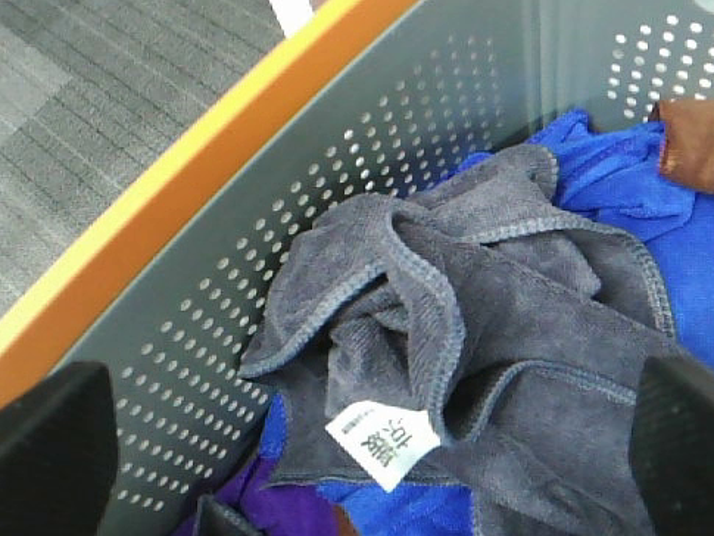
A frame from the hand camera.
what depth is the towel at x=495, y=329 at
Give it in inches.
approximately 10.0 inches
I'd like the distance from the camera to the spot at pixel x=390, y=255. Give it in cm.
approximately 22.2 centimetres
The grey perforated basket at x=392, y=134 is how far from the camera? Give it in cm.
approximately 31.4 centimetres
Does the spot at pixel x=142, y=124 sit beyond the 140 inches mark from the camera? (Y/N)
N
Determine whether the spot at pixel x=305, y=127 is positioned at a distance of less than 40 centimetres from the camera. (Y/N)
Y
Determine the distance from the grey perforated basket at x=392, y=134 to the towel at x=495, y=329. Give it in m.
approximately 0.105 metres
